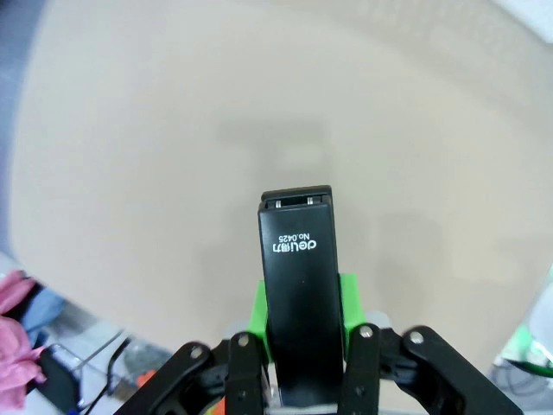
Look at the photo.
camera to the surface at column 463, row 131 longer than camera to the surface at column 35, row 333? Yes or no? No
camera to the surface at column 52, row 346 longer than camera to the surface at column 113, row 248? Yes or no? Yes
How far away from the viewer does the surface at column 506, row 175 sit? Around 22.7 cm
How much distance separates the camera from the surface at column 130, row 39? Around 21.8 cm
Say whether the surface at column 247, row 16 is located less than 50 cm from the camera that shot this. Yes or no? Yes
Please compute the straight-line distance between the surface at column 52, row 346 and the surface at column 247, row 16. Around 205.9 cm
